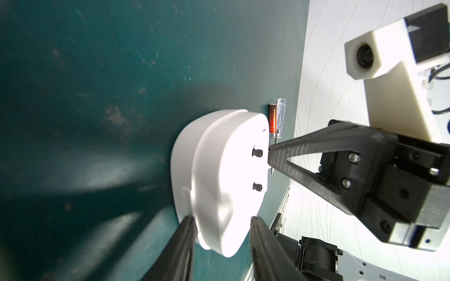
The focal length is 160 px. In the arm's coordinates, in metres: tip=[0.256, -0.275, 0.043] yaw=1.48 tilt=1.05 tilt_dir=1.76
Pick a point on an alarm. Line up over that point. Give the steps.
Alarm: at (219, 182)
Going straight down, the gripper lands at: (223, 225)
Offset right in the picture ~ -0.007 m
Offset up in the picture ~ 0.031 m
Picture right, in the arm's axes = (cos(yaw), sin(yaw)) = (cos(1.48), sin(1.48)) = (0.091, 0.996)
Picture up, in the arm's axes = (-sin(yaw), cos(yaw)) = (-0.996, 0.091)
Move = offset right * picture right + offset up * picture up = -0.007 * (0.091, 0.996) + 0.031 * (-0.996, 0.091) = (-0.032, -0.004) m
Target = tip + move = (0.256, -0.275) + (-0.032, -0.004) = (0.224, -0.279) m
Distance to move = sqrt((-0.032)**2 + (-0.004)**2) = 0.032 m
Lined up already (within 0.02 m)? 0.032 >= 0.02, so no
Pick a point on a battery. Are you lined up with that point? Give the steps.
Battery: at (273, 119)
Going straight down, the gripper lands at: (223, 225)
Offset right in the picture ~ 0.203 m
Offset up in the picture ~ 0.038 m
Picture right, in the arm's axes = (cos(yaw), sin(yaw)) = (cos(1.48), sin(1.48)) = (0.091, 0.996)
Picture up, in the arm's axes = (-sin(yaw), cos(yaw)) = (-0.996, 0.091)
Move = offset right * picture right + offset up * picture up = 0.203 * (0.091, 0.996) + 0.038 * (-0.996, 0.091) = (-0.019, 0.206) m
Target = tip + move = (0.256, -0.275) + (-0.019, 0.206) = (0.237, -0.069) m
Distance to move = sqrt((-0.019)**2 + 0.206**2) = 0.207 m
Lined up (within 0.02 m)? 0.207 >= 0.02, so no
